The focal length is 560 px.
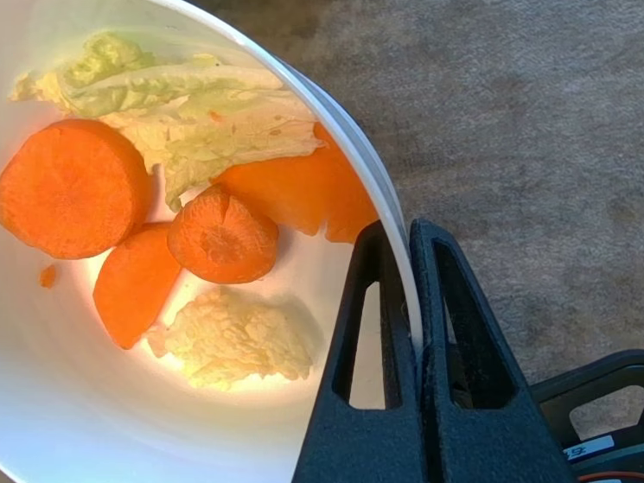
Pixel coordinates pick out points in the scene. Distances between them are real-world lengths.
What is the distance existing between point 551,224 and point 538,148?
104 mm

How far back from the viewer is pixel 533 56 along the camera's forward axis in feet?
2.260

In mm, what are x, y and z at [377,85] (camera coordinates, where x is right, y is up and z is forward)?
(75, 208, 743)

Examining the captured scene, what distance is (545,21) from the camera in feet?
2.219

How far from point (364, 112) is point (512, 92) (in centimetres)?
19.4

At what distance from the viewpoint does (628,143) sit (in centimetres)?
68.3

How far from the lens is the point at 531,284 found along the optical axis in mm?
751

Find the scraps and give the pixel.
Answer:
(168, 227)

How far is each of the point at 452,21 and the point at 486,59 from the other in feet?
0.212

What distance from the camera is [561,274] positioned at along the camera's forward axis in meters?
0.738

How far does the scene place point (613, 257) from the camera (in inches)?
28.24

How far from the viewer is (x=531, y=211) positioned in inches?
28.75

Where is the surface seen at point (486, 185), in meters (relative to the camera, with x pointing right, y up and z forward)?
(0.222, 0.076, 0.738)

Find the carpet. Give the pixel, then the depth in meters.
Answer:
(627,116), 0.676 meters

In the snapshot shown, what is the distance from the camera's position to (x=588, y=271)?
0.729 m

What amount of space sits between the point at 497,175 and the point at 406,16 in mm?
239
